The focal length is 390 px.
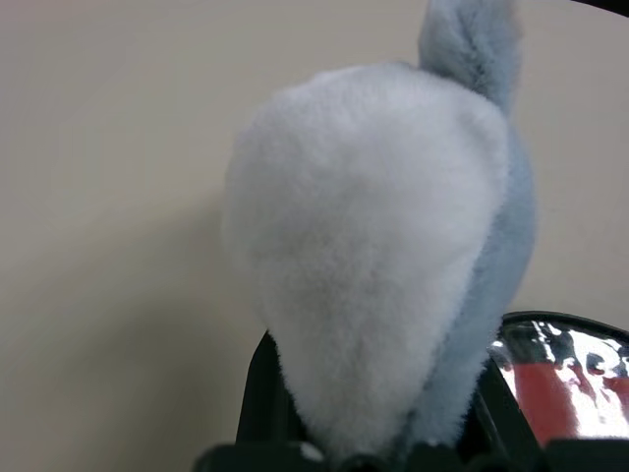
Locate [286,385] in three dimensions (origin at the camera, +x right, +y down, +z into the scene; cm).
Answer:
(-0.5, 2.5, 6.5)

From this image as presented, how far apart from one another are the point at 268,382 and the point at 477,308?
3.7cm

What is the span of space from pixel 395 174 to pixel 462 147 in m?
0.01

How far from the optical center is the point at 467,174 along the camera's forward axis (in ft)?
0.20

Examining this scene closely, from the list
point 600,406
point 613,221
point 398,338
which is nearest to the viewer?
point 398,338

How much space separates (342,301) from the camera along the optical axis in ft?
0.20

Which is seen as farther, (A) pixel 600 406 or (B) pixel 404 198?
(A) pixel 600 406

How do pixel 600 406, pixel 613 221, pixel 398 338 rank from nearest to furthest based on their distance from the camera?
1. pixel 398 338
2. pixel 600 406
3. pixel 613 221

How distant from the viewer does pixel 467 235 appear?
60 millimetres

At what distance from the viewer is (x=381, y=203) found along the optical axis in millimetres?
61

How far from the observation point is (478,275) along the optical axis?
0.202ft

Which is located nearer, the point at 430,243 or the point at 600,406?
the point at 430,243

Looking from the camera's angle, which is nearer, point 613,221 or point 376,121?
point 376,121

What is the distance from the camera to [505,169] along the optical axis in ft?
0.21

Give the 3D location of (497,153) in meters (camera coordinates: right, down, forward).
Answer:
(0.030, -0.014, 0.063)

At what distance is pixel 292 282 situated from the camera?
0.07 metres

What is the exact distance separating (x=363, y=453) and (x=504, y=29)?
71mm

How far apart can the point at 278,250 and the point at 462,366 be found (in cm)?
3.5

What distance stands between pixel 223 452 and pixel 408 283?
0.114 feet

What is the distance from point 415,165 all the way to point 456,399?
3.7 cm

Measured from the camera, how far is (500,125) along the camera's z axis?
6.5 cm

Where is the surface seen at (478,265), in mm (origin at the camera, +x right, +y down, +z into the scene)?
(26, 4, 61)

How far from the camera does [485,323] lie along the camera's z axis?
0.06m
